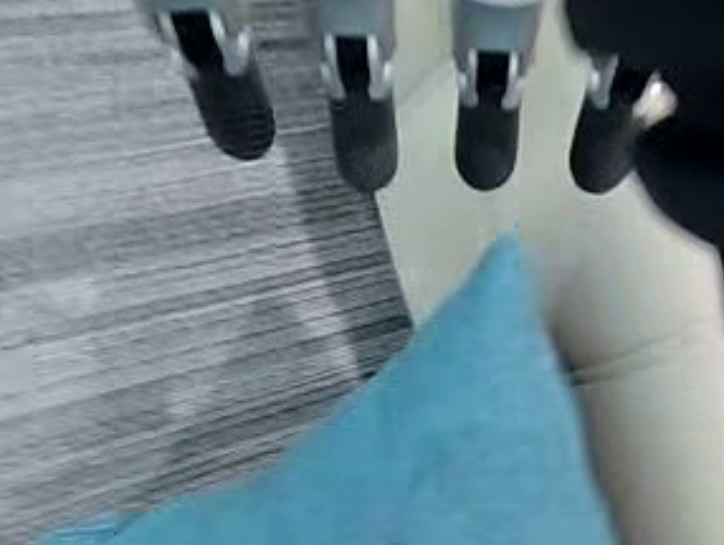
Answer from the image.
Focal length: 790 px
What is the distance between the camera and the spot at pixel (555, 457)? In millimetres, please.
280 millimeters

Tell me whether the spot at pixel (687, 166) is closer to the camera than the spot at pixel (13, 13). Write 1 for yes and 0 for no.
1

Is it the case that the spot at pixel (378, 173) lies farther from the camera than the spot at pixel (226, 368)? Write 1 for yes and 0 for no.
0

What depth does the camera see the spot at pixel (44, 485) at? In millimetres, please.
563 millimeters

